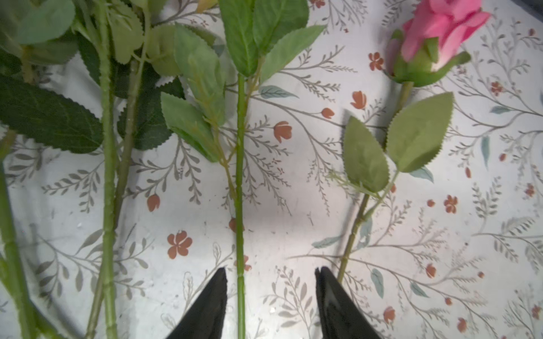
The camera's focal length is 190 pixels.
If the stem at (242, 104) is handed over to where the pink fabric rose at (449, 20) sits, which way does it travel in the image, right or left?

right

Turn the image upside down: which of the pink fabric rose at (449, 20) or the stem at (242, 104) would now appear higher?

the stem

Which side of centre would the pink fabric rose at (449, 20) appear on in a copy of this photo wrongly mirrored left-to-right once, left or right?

left

